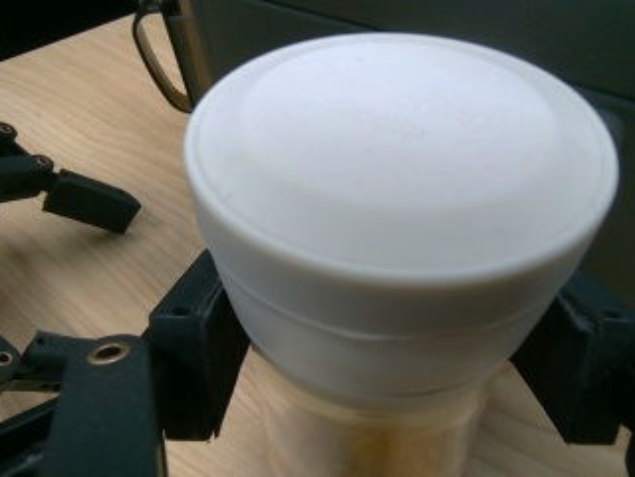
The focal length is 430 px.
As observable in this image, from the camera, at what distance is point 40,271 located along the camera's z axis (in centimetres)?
18.3

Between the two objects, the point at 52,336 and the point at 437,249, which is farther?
the point at 52,336

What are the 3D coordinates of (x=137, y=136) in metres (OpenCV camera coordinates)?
(-0.103, -0.059, 0.254)

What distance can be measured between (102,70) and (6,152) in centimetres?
17.7

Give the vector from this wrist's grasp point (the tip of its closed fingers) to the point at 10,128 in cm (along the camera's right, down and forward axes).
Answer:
(-13.3, -4.9, 6.0)

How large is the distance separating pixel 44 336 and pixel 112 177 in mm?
127

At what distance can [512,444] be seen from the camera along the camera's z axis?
0.13m

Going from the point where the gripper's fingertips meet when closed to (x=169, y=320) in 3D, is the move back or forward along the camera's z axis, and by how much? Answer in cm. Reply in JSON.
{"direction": "back", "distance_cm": 4.5}

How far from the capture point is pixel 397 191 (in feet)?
0.16

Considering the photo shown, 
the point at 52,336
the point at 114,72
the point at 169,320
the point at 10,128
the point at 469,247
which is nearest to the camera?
the point at 469,247

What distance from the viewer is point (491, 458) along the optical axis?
12.4cm

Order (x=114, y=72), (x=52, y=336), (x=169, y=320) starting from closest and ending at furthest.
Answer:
(x=169, y=320) → (x=52, y=336) → (x=114, y=72)

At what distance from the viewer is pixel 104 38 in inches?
13.93

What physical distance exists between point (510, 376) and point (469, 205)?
110 mm

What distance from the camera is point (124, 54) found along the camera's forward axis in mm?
333

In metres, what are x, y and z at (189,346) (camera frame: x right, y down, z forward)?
(-0.020, 0.017, 0.067)

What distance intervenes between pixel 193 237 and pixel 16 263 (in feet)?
0.24

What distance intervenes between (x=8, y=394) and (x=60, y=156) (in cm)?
14.5

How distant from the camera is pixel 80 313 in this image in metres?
0.17

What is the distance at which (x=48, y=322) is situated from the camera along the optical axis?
0.542 feet

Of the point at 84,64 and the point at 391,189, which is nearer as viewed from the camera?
the point at 391,189

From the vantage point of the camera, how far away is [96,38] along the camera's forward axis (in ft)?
1.16

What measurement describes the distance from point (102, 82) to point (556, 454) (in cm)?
33.0

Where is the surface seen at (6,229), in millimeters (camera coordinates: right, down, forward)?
(-141, -4, 202)

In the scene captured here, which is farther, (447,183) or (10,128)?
(10,128)

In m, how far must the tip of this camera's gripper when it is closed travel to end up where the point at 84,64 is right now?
0.31
